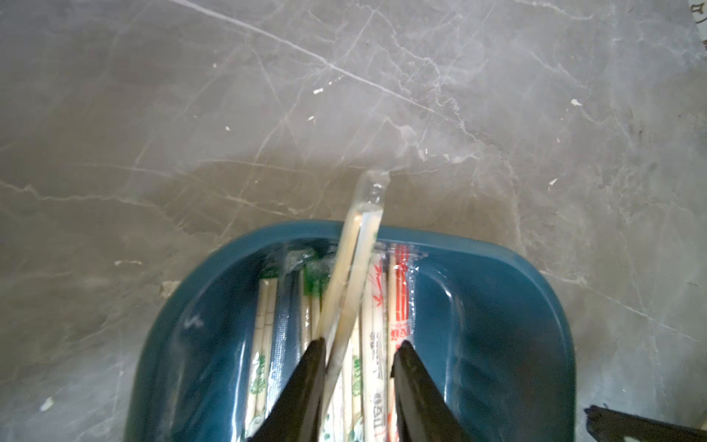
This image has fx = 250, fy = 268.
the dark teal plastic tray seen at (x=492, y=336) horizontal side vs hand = right
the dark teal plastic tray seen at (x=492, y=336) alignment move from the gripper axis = right: 7.6 cm; down: 3.0 cm
